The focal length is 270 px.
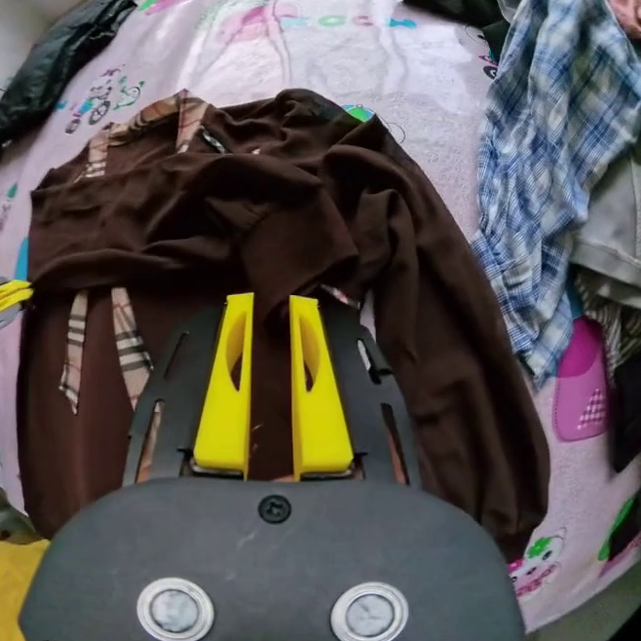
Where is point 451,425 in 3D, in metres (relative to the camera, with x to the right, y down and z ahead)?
(0.129, 0.101, 0.244)

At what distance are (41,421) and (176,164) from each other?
0.467 meters

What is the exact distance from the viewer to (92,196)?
29.3cm

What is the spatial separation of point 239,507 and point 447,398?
0.243 m

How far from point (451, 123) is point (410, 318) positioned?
25.0 centimetres

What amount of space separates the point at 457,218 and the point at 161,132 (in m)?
0.396

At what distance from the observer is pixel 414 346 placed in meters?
0.233

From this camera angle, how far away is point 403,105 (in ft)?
0.885

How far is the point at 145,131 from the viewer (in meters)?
0.284

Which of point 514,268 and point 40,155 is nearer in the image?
point 514,268

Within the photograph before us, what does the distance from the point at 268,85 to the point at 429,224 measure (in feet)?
0.954

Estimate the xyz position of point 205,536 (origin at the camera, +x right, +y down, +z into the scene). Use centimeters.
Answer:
(-1.9, 4.1, 3.9)

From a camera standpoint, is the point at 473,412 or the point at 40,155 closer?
the point at 473,412

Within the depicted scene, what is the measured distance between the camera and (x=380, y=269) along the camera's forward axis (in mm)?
234

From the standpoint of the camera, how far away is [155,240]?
0.259 meters

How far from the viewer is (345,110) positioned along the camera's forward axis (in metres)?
0.257

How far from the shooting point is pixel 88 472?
10.29 inches

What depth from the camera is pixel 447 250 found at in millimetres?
241

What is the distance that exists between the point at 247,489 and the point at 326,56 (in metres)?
0.478

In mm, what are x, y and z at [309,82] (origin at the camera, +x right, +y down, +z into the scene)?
(0, -318, 282)
